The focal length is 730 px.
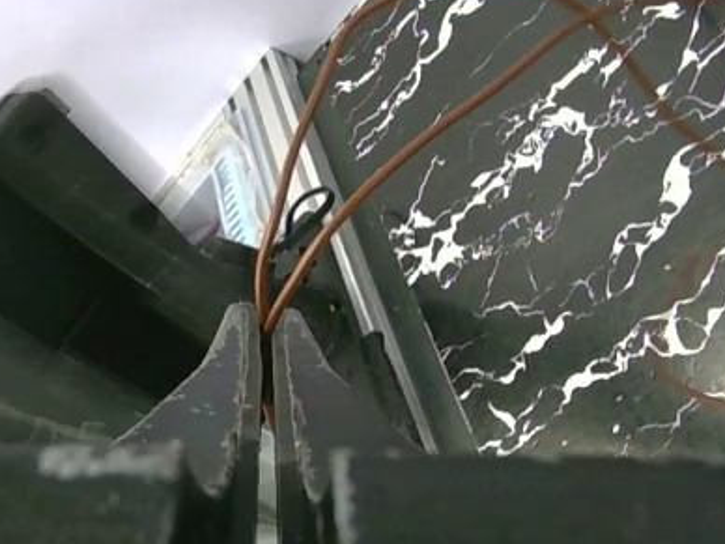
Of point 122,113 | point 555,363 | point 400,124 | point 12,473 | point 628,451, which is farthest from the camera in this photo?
point 122,113

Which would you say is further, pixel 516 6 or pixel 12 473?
pixel 516 6

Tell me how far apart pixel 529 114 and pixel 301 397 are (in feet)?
1.337

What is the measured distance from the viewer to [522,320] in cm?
44.5

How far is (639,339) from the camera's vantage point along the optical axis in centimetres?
39.2

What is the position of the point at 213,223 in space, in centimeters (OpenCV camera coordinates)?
(-14.8, -4.8, 71.8)

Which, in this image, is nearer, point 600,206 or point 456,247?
point 600,206

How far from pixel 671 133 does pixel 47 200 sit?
33.9 cm

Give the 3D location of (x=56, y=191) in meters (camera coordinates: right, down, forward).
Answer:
(-0.072, -0.019, 0.166)

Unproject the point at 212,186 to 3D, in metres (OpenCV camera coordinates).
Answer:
(-0.155, -0.088, 0.738)

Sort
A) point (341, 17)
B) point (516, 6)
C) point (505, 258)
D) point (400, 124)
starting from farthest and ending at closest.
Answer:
point (341, 17) → point (400, 124) → point (516, 6) → point (505, 258)

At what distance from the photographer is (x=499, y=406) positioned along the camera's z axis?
1.455ft

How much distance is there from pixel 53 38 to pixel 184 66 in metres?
0.128

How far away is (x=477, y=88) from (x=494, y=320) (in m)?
0.162

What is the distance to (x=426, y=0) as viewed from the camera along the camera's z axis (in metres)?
0.564

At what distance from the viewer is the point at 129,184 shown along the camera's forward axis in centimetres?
17.4

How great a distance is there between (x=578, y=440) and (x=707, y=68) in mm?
206

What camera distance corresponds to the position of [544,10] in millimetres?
479

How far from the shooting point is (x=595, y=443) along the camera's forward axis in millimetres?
398

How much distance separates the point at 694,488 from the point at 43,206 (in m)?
0.160

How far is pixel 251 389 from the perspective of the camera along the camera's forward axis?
0.326 feet

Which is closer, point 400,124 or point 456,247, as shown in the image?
point 456,247

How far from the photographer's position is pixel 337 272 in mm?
561
